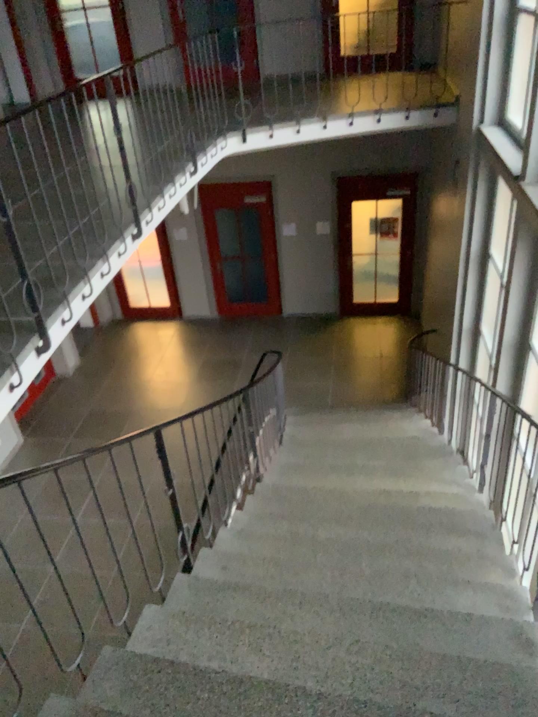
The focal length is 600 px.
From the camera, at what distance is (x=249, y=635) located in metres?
2.36

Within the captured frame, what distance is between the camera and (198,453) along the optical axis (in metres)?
3.19

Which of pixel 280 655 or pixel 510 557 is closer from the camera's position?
pixel 280 655

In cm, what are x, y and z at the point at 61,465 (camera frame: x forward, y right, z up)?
(195, -67, -37)

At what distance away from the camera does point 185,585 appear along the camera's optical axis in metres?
2.73

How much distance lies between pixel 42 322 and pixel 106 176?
1149 millimetres

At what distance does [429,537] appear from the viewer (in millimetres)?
3471

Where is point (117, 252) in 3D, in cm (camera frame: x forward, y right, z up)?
(394, -98, 65)

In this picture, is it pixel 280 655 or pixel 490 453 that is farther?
pixel 490 453

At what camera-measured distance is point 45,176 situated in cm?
289

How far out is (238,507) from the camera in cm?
393

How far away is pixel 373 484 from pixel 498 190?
7.86 ft

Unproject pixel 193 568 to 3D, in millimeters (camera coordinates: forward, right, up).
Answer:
(2906, -360, -1054)

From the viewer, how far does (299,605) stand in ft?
8.68

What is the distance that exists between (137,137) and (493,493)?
10.8 feet

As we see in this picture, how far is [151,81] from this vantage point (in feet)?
13.6

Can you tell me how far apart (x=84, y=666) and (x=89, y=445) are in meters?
0.75

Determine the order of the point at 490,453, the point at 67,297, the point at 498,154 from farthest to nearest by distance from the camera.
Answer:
the point at 498,154, the point at 490,453, the point at 67,297

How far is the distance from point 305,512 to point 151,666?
186cm

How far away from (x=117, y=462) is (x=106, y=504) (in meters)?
0.17

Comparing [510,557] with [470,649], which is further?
[510,557]

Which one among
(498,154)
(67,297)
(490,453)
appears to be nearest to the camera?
(67,297)

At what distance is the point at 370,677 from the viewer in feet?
7.05
